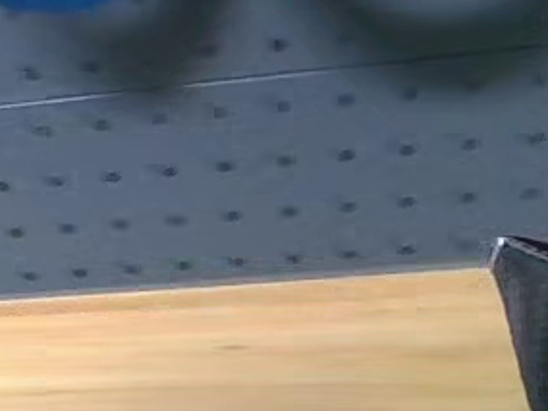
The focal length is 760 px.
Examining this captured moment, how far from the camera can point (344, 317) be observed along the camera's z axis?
316 mm

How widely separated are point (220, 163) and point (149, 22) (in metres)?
0.072

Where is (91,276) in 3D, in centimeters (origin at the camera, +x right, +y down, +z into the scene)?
(-8.7, 3.4, 35.1)

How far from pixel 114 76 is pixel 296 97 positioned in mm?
72

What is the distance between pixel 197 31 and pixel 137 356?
133 mm

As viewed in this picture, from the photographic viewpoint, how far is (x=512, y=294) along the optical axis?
0.343ft

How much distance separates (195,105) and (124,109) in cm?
2.9

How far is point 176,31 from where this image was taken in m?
0.285

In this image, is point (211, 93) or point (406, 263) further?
point (406, 263)

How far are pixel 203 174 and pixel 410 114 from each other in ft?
0.287

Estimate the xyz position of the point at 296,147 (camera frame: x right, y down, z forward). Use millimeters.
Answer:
(8, -24, 320)

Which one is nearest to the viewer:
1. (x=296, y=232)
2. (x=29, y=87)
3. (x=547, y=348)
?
(x=547, y=348)

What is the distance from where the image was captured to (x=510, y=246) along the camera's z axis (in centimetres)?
10.6

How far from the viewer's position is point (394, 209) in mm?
339

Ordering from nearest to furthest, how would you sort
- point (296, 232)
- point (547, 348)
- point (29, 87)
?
point (547, 348) < point (29, 87) < point (296, 232)

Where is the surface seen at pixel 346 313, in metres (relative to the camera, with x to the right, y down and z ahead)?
(0.029, 0.045, 0.317)

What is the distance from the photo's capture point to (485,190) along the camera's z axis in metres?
0.335

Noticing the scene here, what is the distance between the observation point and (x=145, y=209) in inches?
13.15

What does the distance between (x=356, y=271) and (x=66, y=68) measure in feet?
0.521

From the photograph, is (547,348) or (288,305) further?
(288,305)

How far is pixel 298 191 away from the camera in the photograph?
0.333 meters

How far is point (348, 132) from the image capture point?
31.7 cm
